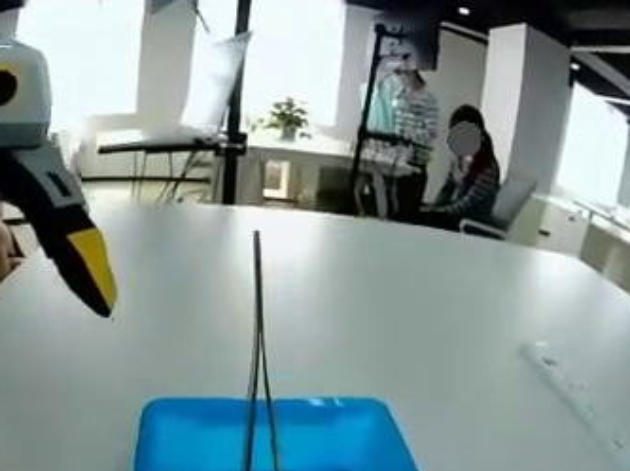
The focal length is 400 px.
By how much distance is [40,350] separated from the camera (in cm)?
25.0

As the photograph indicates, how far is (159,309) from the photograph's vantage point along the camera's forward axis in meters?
0.34

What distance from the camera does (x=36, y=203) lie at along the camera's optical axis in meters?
0.18

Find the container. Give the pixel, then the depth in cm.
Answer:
[180, 453], 16.5 cm

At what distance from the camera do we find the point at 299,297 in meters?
0.41

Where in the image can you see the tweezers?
(258, 354)

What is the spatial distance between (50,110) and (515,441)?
38.5 cm

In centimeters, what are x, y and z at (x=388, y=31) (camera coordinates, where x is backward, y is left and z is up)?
(-184.1, -39.5, 106.2)

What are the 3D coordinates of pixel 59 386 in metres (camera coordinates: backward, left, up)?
(-0.219, 0.175, -0.097)

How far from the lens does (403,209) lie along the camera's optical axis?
245.4 centimetres

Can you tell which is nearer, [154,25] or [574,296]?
[574,296]

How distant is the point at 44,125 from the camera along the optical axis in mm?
194

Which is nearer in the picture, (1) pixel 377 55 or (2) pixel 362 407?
(2) pixel 362 407

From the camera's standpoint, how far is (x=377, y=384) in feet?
0.95

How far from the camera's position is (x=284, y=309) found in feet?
1.25

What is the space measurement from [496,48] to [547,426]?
4650 millimetres

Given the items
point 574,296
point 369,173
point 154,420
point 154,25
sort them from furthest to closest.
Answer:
point 154,25 → point 369,173 → point 574,296 → point 154,420

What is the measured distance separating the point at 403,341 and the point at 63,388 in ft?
0.96

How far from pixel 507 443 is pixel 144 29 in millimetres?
4603
